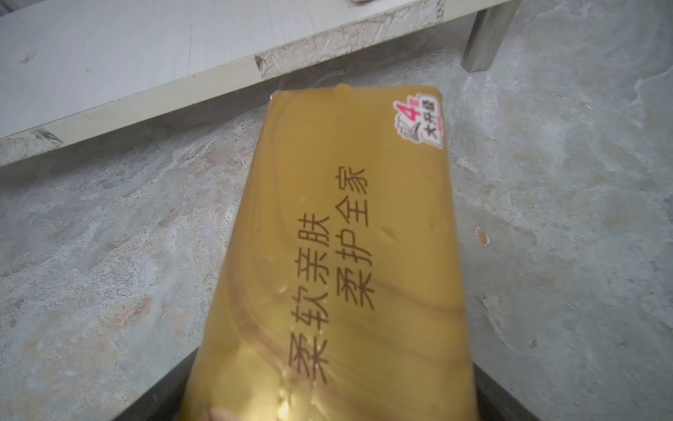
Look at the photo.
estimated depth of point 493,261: 13 cm
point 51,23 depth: 21 cm
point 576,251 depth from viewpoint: 13 cm
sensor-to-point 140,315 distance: 16 cm
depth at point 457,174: 16 cm
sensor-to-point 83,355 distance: 15 cm
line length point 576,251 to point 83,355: 30 cm
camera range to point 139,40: 17 cm
